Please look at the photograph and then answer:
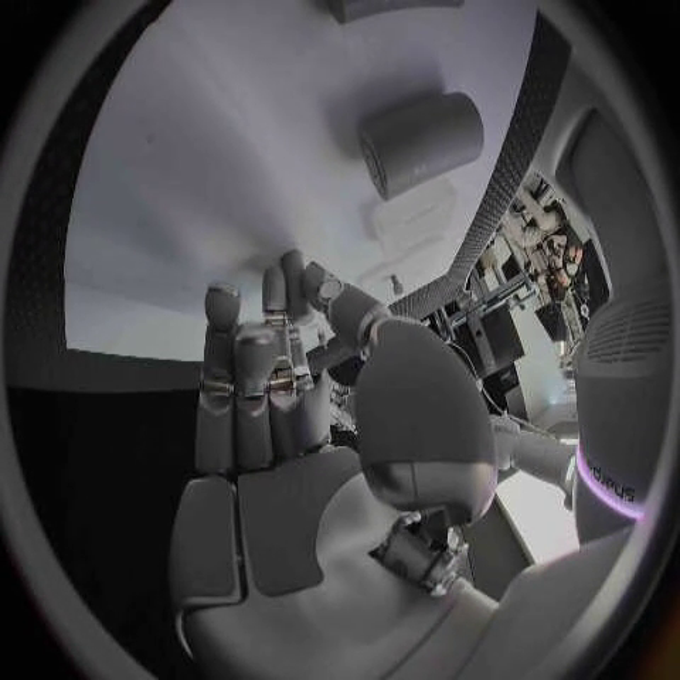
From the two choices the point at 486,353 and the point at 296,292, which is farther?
the point at 486,353

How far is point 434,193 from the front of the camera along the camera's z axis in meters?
0.127

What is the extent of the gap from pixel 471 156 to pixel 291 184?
0.317 ft

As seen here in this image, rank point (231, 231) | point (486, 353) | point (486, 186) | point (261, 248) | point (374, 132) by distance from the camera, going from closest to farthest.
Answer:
point (374, 132) → point (231, 231) → point (261, 248) → point (486, 186) → point (486, 353)

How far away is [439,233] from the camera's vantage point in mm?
173

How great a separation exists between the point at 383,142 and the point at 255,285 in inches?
4.44

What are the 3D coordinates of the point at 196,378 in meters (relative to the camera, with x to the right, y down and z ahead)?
(-0.241, 0.056, 0.276)

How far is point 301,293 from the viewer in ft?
0.371

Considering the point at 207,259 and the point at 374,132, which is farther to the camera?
the point at 207,259

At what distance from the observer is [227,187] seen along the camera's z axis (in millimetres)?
67

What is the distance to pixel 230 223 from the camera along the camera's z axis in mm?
82

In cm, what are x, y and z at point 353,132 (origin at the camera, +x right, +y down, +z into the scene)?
(1.0, -8.3, 7.4)

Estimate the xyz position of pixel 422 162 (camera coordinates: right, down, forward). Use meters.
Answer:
(0.040, -0.064, 0.066)

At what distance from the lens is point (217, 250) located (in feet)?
0.295

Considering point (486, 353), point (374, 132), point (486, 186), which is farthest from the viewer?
point (486, 353)

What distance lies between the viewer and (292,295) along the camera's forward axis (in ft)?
0.368

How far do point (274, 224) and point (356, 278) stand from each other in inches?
4.97

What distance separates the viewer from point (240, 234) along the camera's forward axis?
0.090 m

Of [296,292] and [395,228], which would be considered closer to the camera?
[296,292]

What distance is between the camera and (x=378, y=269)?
0.207 meters

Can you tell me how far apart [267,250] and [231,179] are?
0.047m

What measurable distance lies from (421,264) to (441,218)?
0.086m

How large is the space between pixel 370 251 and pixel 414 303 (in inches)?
12.09
